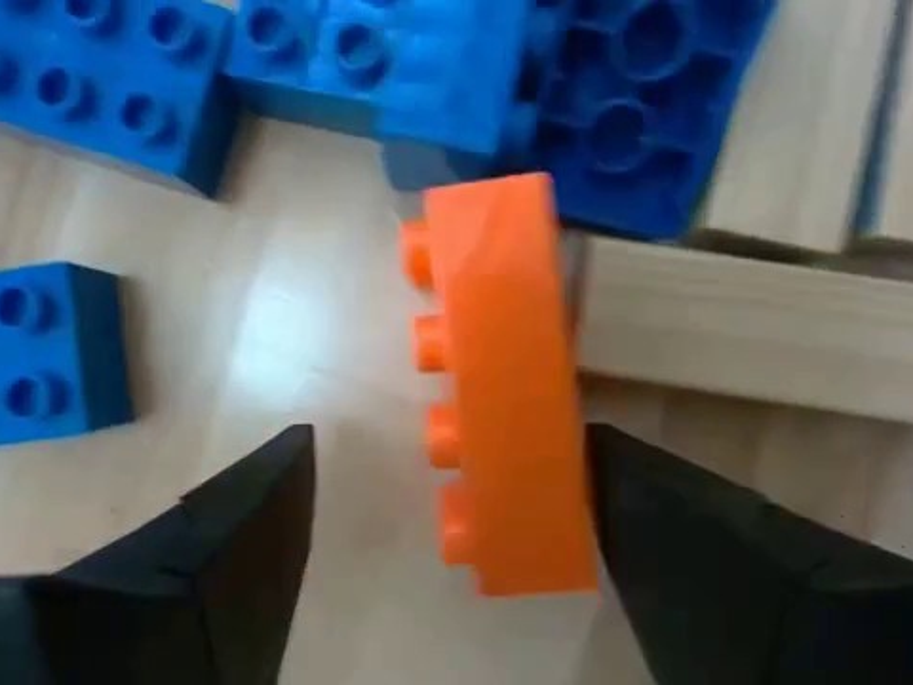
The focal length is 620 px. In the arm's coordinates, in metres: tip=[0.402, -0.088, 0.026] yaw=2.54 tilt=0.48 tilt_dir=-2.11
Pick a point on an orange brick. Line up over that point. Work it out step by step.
Orange brick: at (508, 381)
Spot straight below the gripper: (446, 455)
Error right in the image ≈ 0.008 m
Error up in the image ≈ 0.011 m
Image right, in the arm's axes = (cos(yaw), sin(yaw)) = (cos(2.54), sin(2.54)) = (-0.824, 0.566)
Image up, in the arm's axes = (-sin(yaw), cos(yaw)) = (-0.566, -0.824)
Move = error right * image right + error up * image up = 0.008 * (-0.824, 0.566) + 0.011 * (-0.566, -0.824) = (-0.013, -0.005) m
Goal = tip + move = (0.402, -0.088) + (-0.013, -0.005) = (0.389, -0.093) m
Distance to move = sqrt((-0.013)^2 + (-0.005)^2) = 0.014 m
Lined up before moving (within 0.02 m)? 0.014 < 0.02, so yes
